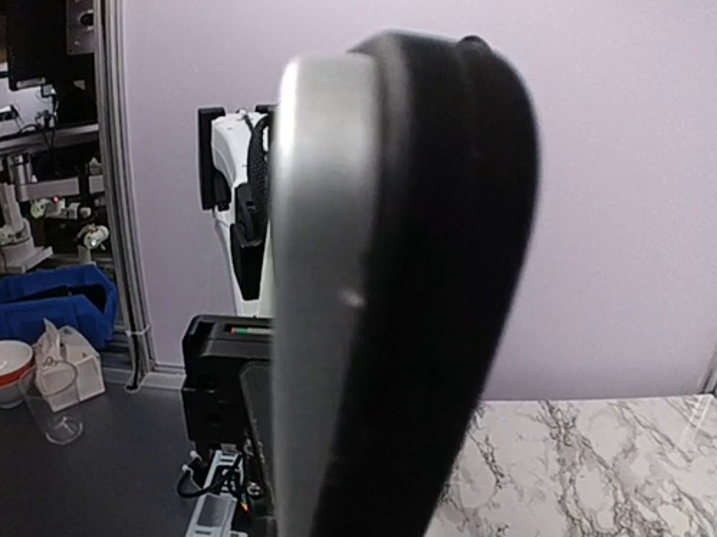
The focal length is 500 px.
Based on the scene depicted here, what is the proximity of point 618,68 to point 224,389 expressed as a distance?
2.231 ft

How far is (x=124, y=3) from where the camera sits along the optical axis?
560 millimetres

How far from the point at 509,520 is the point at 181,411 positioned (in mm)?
465

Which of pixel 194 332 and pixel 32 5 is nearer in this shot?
pixel 194 332

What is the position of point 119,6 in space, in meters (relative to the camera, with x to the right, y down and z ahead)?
(-0.318, -0.363, 0.558)

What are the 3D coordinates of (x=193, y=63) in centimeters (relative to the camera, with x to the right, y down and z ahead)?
(-21.5, -27.4, 59.6)

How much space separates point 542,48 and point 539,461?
54.7 centimetres

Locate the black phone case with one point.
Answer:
(441, 263)

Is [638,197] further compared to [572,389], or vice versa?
[572,389]

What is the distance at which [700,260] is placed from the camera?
698 millimetres

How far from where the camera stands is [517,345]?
74.6 cm

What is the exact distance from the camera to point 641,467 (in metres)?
0.58

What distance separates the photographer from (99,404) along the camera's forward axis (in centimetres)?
65.4

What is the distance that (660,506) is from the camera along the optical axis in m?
0.51

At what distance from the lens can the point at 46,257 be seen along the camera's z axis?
3.725 ft

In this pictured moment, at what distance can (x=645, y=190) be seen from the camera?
0.66 m

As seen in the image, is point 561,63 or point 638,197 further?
point 638,197

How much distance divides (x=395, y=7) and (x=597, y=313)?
542 millimetres
